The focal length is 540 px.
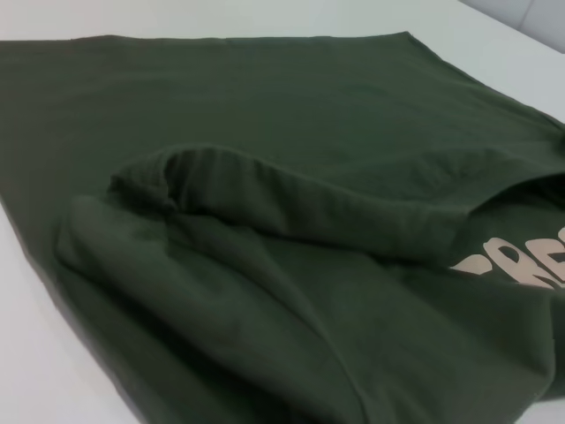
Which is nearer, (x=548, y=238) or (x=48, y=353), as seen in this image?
(x=48, y=353)

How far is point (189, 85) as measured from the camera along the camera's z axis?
0.43m

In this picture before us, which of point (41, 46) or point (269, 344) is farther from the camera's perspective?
point (41, 46)

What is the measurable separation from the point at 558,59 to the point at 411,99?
43.1 cm

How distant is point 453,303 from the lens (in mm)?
279

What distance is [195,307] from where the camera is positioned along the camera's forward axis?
8.92 inches

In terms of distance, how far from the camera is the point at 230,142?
0.37m

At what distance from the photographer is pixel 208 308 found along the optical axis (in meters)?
0.23

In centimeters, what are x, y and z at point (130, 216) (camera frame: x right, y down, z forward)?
(-7.2, 0.1, 26.5)

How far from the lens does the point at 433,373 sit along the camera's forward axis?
232 millimetres

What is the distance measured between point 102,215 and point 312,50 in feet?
1.24

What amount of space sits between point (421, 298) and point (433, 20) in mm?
651

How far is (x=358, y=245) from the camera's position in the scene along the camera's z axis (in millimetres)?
300

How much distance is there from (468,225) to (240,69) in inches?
9.63

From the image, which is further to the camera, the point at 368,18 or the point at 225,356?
the point at 368,18

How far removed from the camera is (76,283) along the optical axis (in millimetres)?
234

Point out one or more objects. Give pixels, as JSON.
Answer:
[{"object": "rolled sleeve ridge", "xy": [291, 200]}]

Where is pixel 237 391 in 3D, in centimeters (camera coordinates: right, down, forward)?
(-1.5, 6.8, 21.0)
